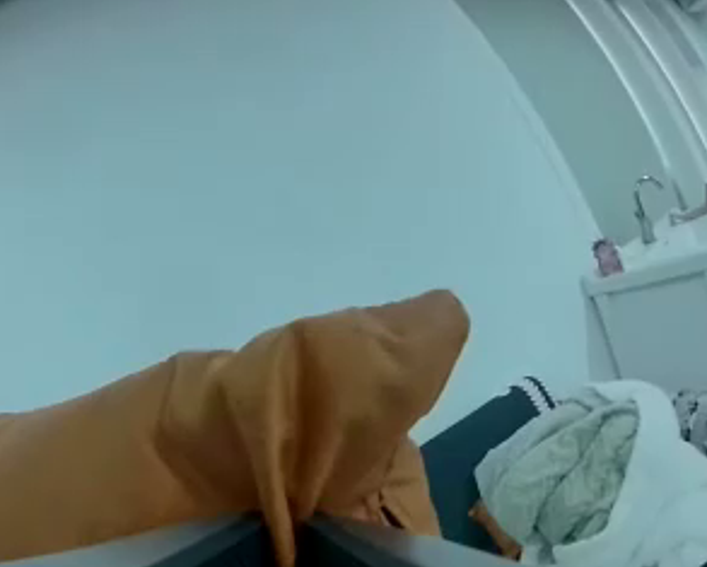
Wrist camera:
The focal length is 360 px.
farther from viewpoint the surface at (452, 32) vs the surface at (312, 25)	The surface at (452, 32).
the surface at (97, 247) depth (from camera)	81.2 cm.
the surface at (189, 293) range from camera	85.6 cm.
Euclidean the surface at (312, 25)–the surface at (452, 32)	59.3 cm.
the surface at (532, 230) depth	123.6 cm.
